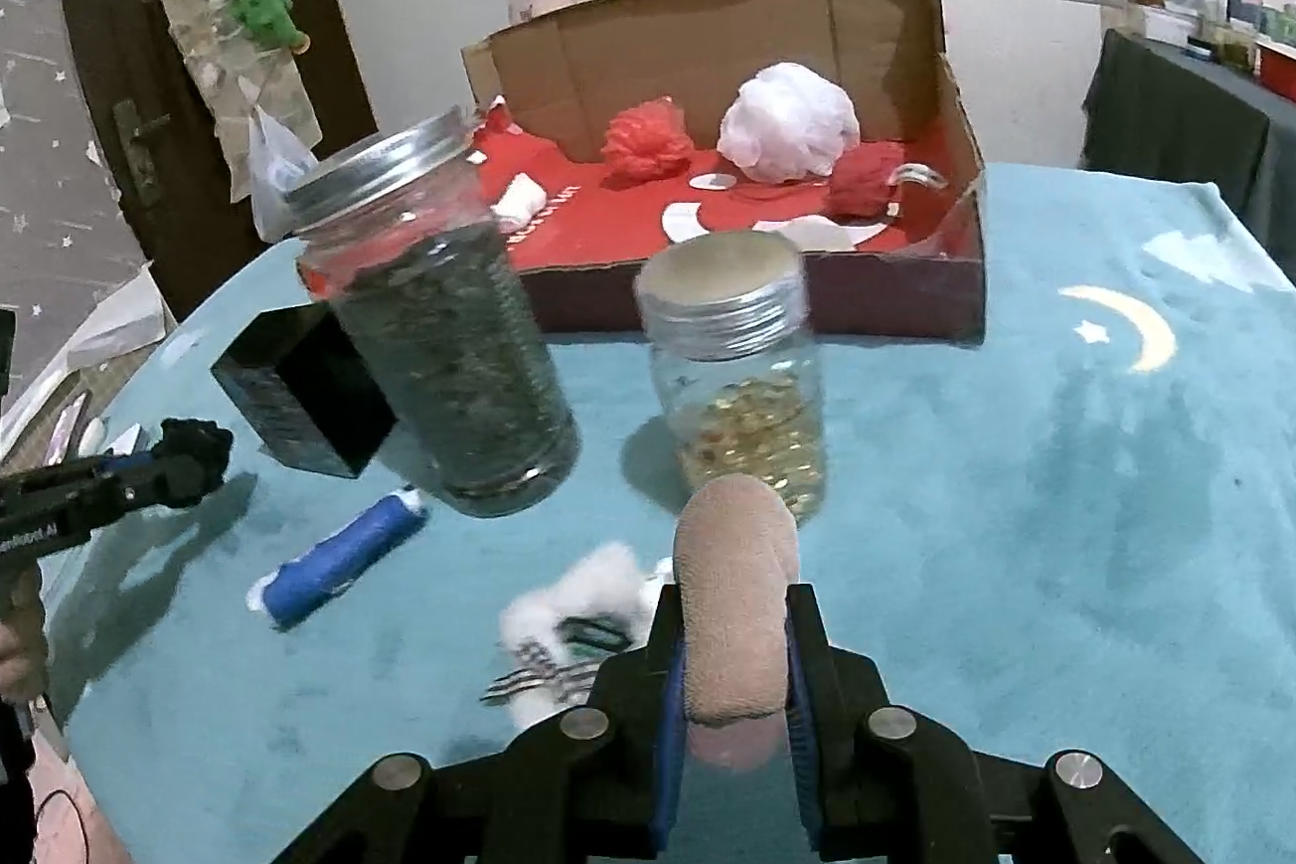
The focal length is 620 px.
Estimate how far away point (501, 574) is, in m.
0.18
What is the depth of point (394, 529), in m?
0.19
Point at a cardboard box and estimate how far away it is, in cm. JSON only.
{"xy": [897, 298], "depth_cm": 21.7}
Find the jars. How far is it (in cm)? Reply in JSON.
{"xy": [437, 332], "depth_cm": 15.5}
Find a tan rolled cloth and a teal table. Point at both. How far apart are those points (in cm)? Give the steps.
Tan rolled cloth: at (736, 599), depth ≈ 9.9 cm
Teal table: at (1183, 510), depth ≈ 15.5 cm
Offset across the image ≈ 14.2 cm
Depth offset = 15.5 - 9.9 = 5.6 cm
Total distance = sqrt(offset across the image^2 + depth offset^2) = sqrt(14.2^2 + 5.6^2) = 15.3 cm
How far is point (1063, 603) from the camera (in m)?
0.14
